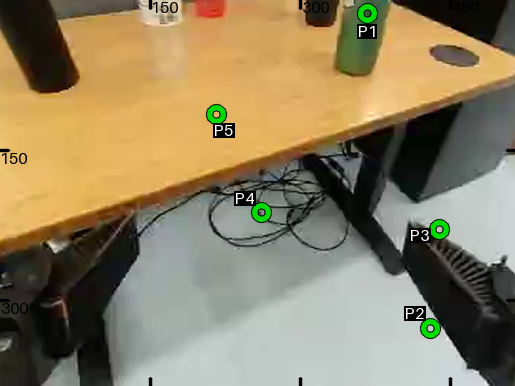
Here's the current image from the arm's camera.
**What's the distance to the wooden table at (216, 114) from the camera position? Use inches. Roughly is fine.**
It's 20 inches away.

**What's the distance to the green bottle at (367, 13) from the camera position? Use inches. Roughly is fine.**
That's 19 inches.

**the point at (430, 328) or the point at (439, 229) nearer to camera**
Going with the point at (430, 328).

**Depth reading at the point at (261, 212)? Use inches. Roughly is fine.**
Looks like 48 inches.

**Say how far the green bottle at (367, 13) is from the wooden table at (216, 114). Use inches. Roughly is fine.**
roughly 11 inches

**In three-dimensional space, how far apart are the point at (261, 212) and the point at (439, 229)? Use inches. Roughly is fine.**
My estimate is 25 inches.

